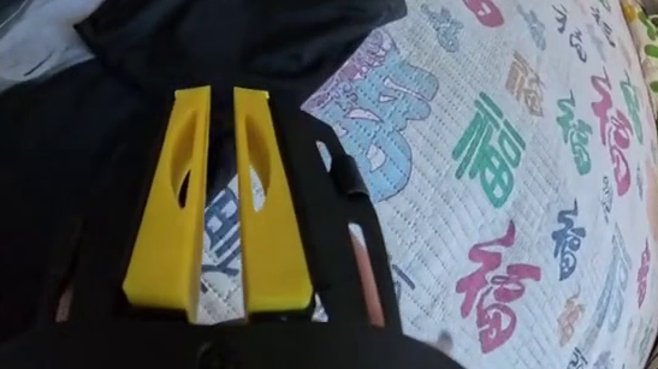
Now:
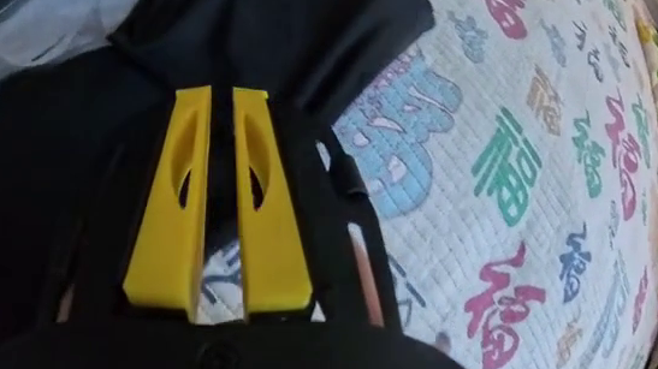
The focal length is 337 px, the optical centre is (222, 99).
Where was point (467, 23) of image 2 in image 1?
[441, 15]
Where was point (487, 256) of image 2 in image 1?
[475, 237]
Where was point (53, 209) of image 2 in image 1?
[50, 211]
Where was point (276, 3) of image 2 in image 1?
[249, 8]
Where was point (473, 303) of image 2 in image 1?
[464, 284]
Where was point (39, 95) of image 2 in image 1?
[33, 106]
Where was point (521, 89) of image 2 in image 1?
[499, 74]
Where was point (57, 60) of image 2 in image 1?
[47, 74]
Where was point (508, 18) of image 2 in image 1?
[484, 7]
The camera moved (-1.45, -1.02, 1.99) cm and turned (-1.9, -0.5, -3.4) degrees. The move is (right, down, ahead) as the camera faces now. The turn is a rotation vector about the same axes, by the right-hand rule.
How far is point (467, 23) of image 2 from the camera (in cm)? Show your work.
Match in image 1: (441, 15)
Lens distortion: too large to triangulate
Depth by eye ≈ 38.1 cm
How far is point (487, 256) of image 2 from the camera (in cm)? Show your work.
Match in image 1: (475, 237)
Lens distortion: too large to triangulate
Depth by eye ≈ 28.3 cm
